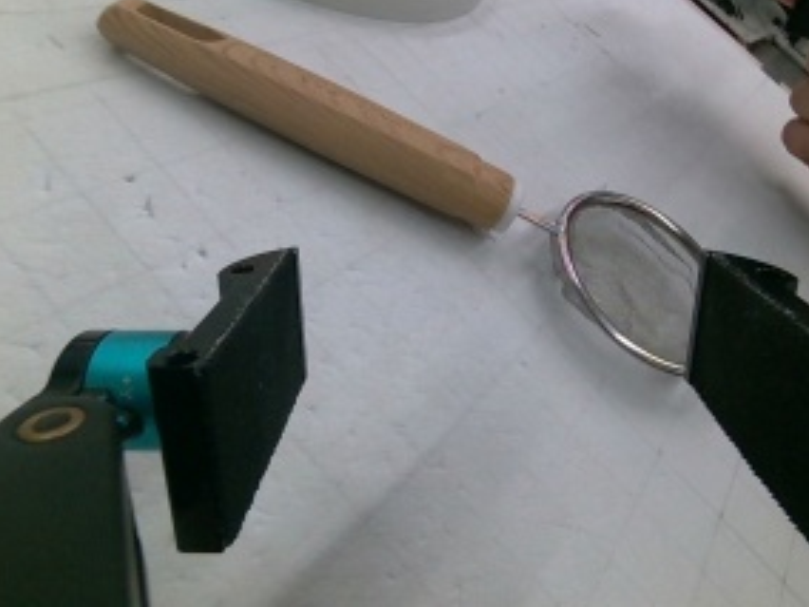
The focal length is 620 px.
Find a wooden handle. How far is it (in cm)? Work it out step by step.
Location: (280, 95)
Edge pixels: (105, 12), (511, 207)
Size in pixels = sqrt((511 - 105)**2 + (207 - 12)**2) = 450 px
True size ~ 12.1 cm
Distance from the camera = focal length * true size / size in pixels = 620 * 12.1 / 450 = 16.7 cm
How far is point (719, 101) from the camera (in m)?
0.384
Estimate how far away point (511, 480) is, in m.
0.149
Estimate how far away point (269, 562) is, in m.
0.114
